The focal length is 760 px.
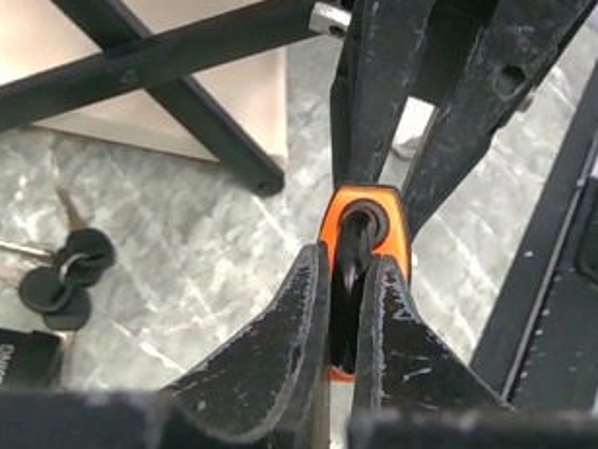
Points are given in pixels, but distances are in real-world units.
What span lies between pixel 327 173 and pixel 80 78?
21.7 cm

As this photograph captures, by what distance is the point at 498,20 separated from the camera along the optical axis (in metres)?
0.183

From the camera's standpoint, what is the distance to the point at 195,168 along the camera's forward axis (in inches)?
21.44

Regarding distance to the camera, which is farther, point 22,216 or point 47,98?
point 22,216

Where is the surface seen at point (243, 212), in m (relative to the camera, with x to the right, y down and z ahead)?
(-0.037, -0.009, 0.540)

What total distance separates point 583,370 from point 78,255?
1.224ft

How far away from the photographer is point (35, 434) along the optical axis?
1.44 inches

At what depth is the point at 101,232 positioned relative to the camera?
1.599 feet

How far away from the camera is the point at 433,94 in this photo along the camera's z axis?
0.666 feet

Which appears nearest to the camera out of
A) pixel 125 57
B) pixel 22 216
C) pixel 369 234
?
pixel 369 234

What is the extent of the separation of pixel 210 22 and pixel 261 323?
31.5cm

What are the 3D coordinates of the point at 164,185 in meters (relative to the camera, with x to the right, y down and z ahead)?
(-0.090, -0.027, 0.529)

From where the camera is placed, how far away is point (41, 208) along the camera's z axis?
49.1 cm

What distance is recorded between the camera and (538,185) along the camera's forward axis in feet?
2.161

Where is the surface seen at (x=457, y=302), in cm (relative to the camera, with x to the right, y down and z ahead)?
(11.8, 5.8, 56.3)

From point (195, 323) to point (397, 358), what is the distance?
40.5 cm

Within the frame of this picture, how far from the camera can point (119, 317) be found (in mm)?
473

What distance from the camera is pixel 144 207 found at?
1.692ft

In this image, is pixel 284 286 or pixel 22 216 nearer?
pixel 284 286

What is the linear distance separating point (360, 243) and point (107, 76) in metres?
0.310

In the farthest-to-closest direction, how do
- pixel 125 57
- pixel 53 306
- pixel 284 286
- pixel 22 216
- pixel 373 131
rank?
1. pixel 22 216
2. pixel 53 306
3. pixel 125 57
4. pixel 373 131
5. pixel 284 286

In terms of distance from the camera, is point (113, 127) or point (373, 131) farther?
point (113, 127)

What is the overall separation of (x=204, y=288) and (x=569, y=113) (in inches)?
16.87
